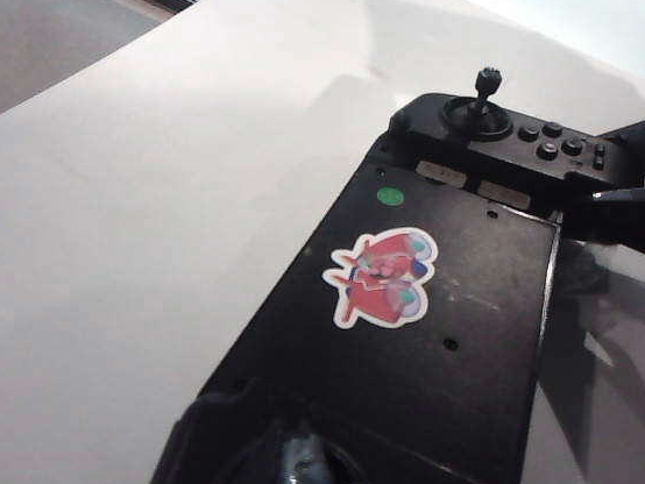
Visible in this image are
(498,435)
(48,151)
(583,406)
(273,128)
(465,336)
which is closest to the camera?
(498,435)

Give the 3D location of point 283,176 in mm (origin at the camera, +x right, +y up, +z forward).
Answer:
(-17, 29, 229)

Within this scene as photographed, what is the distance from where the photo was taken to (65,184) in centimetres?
19.8

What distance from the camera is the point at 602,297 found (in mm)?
225

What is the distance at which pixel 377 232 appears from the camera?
0.180 m

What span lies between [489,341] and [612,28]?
0.442 metres

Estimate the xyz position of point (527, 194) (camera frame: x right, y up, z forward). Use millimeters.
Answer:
(81, 19, 207)

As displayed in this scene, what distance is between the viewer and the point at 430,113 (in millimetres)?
222

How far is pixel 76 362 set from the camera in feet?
0.512

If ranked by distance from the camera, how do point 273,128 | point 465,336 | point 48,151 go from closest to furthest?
point 465,336, point 48,151, point 273,128

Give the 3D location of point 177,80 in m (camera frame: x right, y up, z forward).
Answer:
(-0.070, 0.078, 0.256)

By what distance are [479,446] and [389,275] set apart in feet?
0.187

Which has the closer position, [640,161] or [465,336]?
[465,336]

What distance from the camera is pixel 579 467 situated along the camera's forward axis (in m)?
0.171

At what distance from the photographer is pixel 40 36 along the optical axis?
1385 millimetres

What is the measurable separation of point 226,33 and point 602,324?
0.783 feet

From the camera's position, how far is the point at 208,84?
259 mm

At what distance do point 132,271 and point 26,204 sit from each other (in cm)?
4.6

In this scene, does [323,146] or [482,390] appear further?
[323,146]

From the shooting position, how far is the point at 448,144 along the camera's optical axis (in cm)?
20.9

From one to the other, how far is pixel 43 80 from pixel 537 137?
1.341 metres

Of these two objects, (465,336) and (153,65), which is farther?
(153,65)

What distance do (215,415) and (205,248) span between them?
3.31 inches
